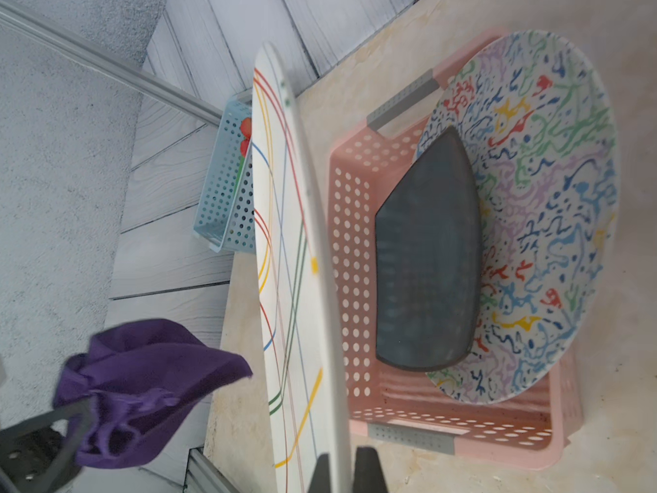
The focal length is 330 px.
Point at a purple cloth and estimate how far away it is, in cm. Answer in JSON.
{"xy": [148, 369], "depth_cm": 29.4}
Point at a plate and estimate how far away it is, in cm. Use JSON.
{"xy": [523, 103], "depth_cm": 20.9}
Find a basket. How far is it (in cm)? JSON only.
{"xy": [229, 173], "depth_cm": 73.1}
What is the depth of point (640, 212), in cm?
23.1
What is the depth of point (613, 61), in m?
0.259
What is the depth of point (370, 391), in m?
0.362
